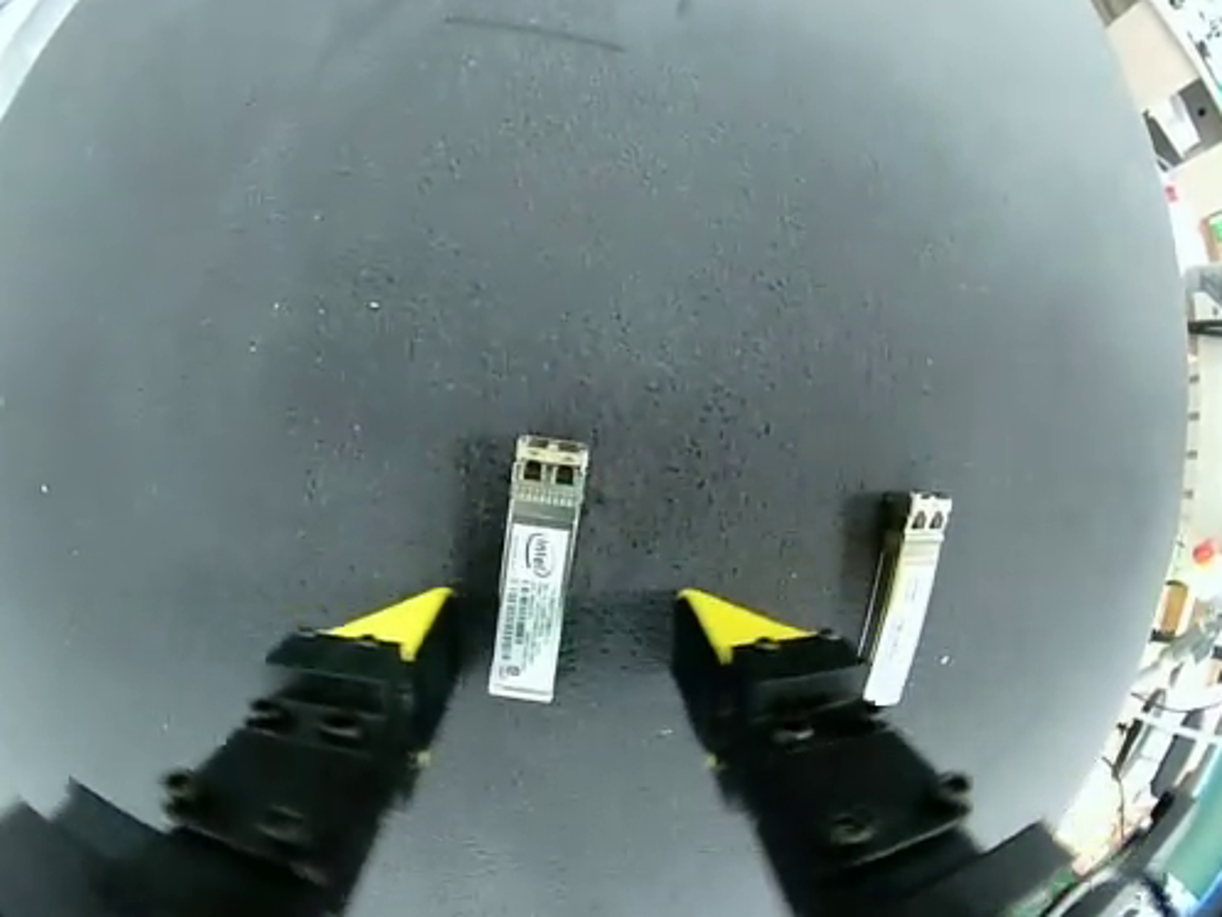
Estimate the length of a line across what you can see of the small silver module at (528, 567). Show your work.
True size ~ 1.3 cm
Opposite edges: (501, 564), (569, 573)
Size in the image = sqrt((569 - 501)**2 + (573 - 564)**2) = 69 px
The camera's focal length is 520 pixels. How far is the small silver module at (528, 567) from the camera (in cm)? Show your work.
Distance = focal length * true size / size in the image = 520 * 1.3 / 69 = 9.8 cm
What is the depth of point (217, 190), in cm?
11.3
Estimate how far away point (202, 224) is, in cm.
11.2
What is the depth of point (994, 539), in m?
0.11
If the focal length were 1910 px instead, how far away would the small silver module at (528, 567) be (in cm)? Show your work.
Distance = focal length * true size / size in the image = 1910 * 1.3 / 69 = 36.0 cm
